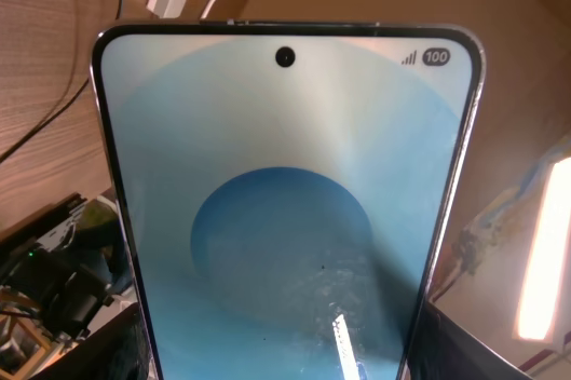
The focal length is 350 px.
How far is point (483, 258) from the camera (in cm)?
234.6
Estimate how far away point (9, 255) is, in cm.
46.0
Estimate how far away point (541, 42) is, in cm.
74.1
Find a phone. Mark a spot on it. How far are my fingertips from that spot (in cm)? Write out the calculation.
Where the fingertips would meet: pixel (275, 319), depth ~ 9.5 cm
Phone: pixel (286, 127), depth ~ 7.2 cm
Ahead = object depth - fingertip depth = 7.2 - 9.5 = -2.3 cm
Right of the fingertips ~ 0.3 cm
Down from the fingertips ~ -4.8 cm
Distance = sqrt(ahead**2 + right**2 + down**2) = sqrt((-2.3)**2 + 0.3**2 + (-4.8)**2) = 5.3 cm
